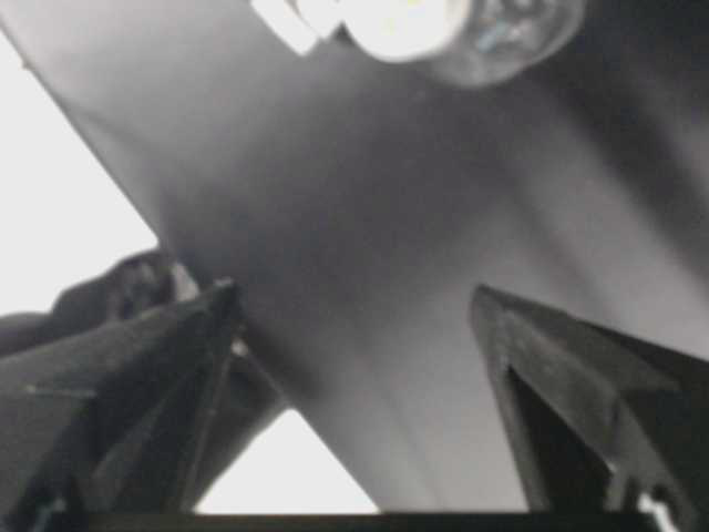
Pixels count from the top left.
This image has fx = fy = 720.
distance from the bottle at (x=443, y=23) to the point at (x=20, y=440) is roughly 15.8 centimeters
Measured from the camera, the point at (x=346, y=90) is 42.3 centimeters away.
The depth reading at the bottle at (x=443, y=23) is 19.6 centimeters.
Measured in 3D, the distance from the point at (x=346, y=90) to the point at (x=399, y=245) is 9.8 centimeters.
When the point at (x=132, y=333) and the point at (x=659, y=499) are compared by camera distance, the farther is the point at (x=132, y=333).
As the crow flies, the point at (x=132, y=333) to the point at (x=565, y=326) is 7.0 centimeters.
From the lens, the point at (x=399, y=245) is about 44.4 centimeters away.
